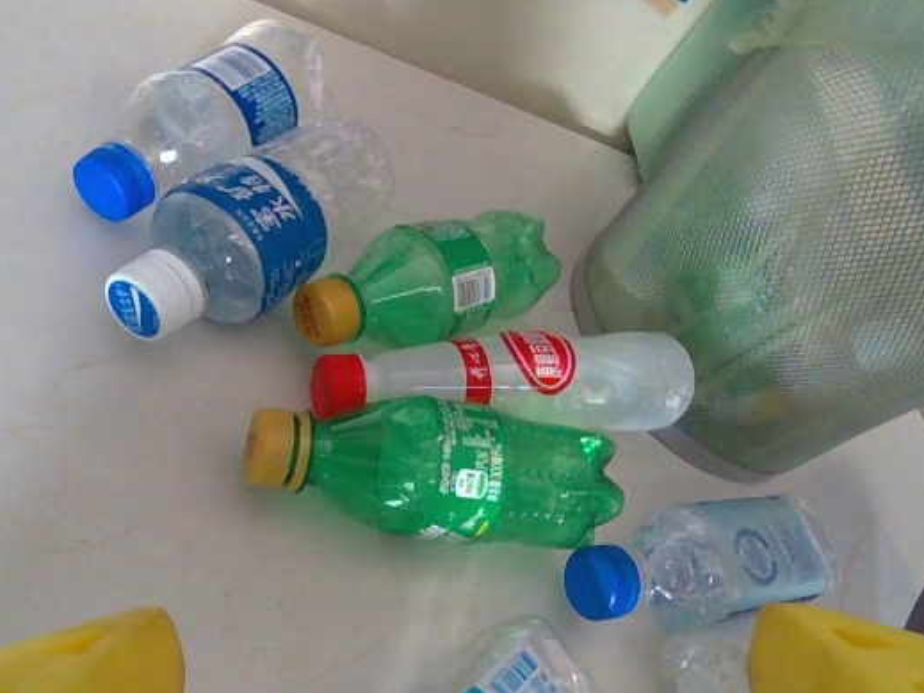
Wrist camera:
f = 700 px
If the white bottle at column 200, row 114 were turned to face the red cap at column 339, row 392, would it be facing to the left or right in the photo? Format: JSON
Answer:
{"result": "right"}
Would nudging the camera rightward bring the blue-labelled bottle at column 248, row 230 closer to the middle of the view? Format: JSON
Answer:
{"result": "no"}
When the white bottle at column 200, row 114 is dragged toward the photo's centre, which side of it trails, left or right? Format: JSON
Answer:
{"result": "left"}
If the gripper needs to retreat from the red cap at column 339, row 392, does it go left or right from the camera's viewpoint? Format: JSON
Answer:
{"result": "right"}
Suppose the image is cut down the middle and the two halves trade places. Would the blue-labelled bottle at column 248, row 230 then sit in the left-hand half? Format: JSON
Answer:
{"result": "no"}
